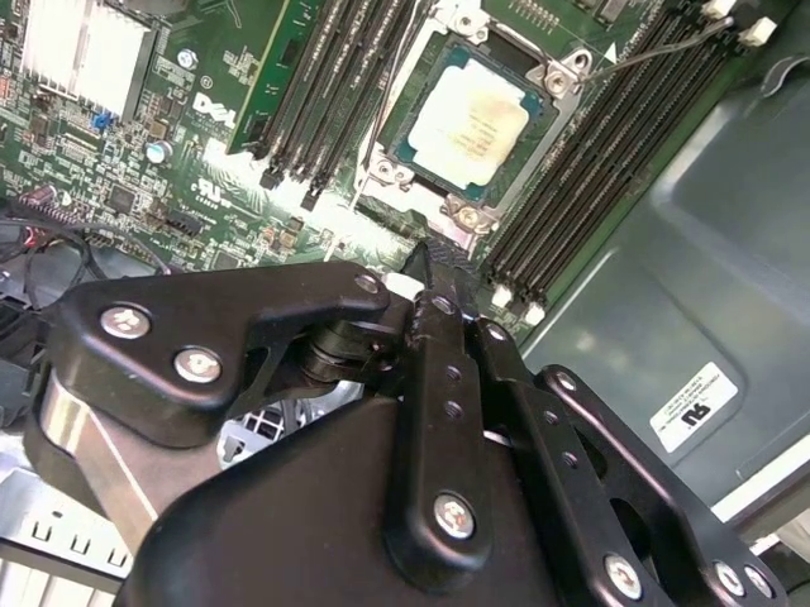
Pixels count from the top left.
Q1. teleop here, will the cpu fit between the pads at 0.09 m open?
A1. yep

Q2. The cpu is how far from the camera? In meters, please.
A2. 0.218

